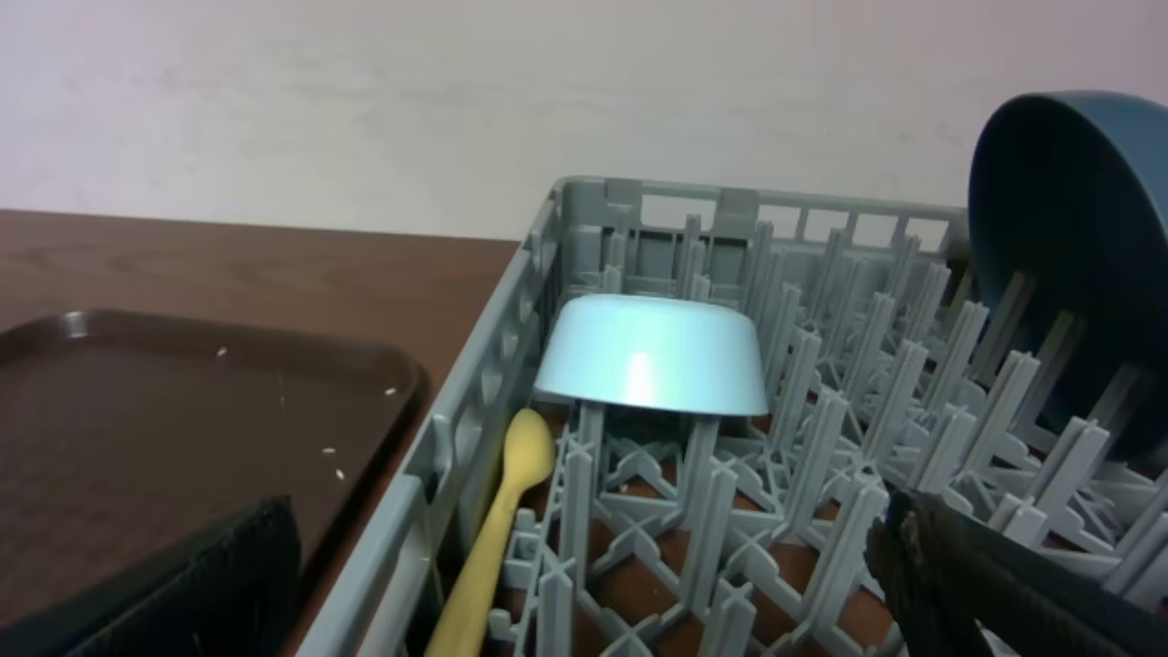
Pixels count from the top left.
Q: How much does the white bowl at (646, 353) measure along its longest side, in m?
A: about 0.099 m
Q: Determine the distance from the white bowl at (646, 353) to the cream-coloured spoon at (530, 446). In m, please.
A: about 0.088 m
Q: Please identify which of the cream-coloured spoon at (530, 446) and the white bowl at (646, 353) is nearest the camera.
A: the white bowl
